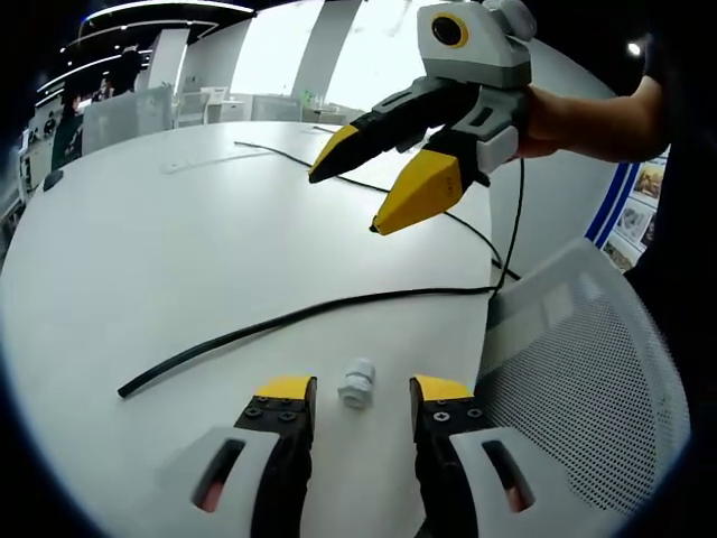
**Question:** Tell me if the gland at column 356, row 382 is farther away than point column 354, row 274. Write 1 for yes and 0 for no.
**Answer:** 0

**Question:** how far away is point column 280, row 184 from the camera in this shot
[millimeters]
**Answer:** approximately 391 mm

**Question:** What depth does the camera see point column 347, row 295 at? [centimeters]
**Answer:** approximately 23.3 cm

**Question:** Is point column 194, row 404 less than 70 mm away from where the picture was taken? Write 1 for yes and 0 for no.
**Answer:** 0

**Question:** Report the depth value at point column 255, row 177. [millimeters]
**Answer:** approximately 389 mm

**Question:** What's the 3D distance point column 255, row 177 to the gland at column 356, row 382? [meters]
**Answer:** approximately 0.402 m

